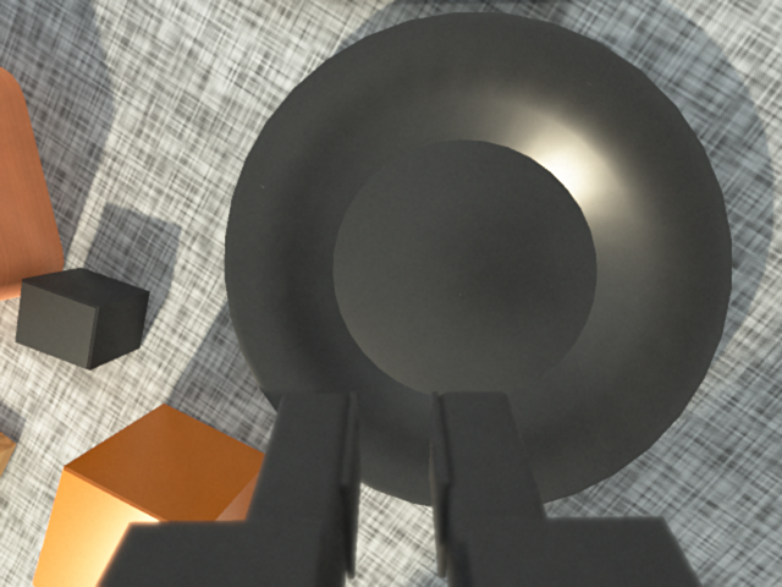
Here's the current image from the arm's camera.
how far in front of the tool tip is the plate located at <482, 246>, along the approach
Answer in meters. 0.108 m
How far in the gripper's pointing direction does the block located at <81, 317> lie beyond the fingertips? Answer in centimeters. 10.5 cm
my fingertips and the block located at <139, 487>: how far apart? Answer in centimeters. 13.5 cm
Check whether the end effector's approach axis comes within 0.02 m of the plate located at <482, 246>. no
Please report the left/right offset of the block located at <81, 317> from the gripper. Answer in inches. left 4.5 in
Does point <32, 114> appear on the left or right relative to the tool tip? left
